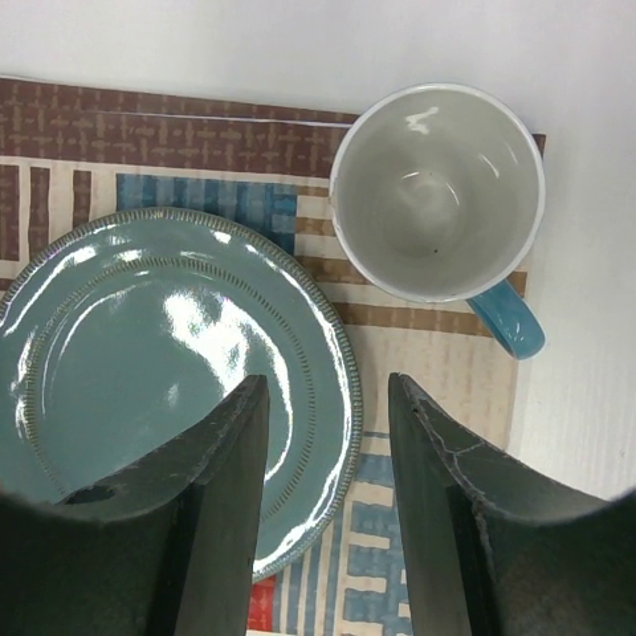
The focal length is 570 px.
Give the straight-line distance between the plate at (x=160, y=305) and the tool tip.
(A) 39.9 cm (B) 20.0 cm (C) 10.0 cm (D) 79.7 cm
B

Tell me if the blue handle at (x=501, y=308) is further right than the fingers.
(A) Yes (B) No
A

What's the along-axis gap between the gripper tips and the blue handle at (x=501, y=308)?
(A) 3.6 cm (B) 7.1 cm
B

